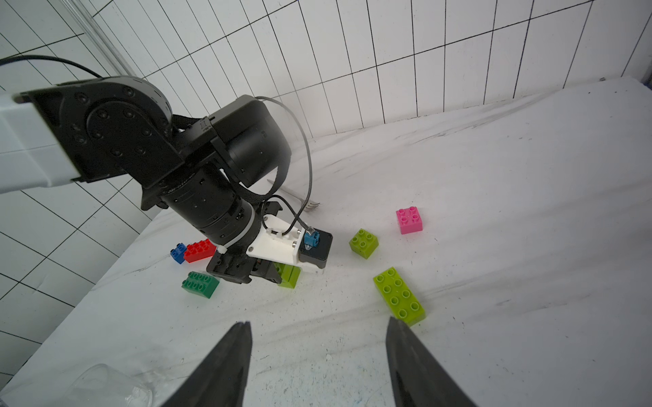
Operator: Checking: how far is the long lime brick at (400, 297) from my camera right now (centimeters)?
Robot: approx. 27.9cm
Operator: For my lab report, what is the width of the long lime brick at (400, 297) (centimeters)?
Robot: approx. 3.3cm
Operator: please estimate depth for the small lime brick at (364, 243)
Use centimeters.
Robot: approx. 34.8cm
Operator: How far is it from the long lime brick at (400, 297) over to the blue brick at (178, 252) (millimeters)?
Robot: approx. 455mm
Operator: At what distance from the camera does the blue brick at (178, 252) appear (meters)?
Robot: approx. 0.493m
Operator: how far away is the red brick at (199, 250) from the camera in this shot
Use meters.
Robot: approx. 0.476m
